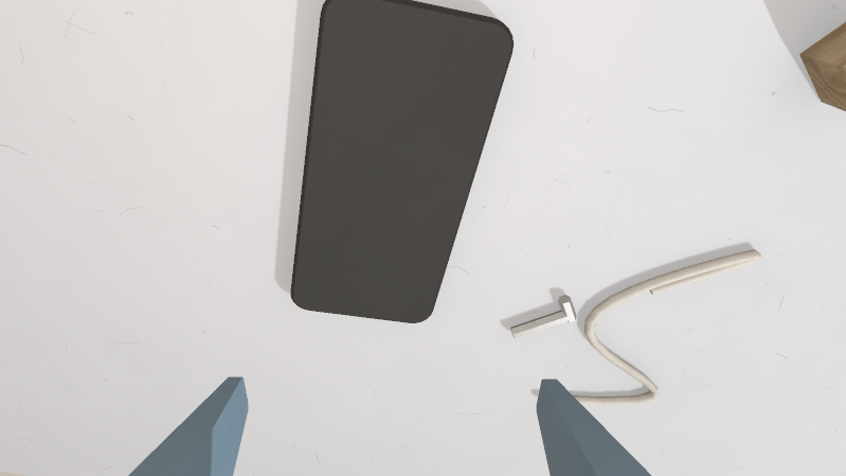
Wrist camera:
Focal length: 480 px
In a straight line, how far is the phone at (x=392, y=151) from the fingertips? Round it. Say it as you would aloud.
Answer: Eleven centimetres.
What is the distance that the fingertips are from the hex key at (x=547, y=319)? Round it. Say it as you would aloud.
Answer: Sixteen centimetres.
Compute the distance along the gripper's forward axis from the finger tips to point (x=270, y=39). Round it. Say it as you would aloud.
Answer: Eleven centimetres.
Estimate the sideways and vertical offset of point (x=714, y=47) from the gripper's line of sight. Round it. Say it as you would aloud.
Answer: Thirteen centimetres right; seven centimetres up.
What's the gripper-frame vertical offset between the gripper's line and point (x=285, y=110)? Round it. Say it as you would aloud.
Answer: Five centimetres up.
Along the gripper's pointing direction, would point (x=714, y=47) lie beyond a 30 centimetres advance? (Y/N)
Answer: N.
Could you tell me how far to the left or right point (x=270, y=39) is from the fingers? Round it. Say it as you would aloud.
Answer: Five centimetres left.
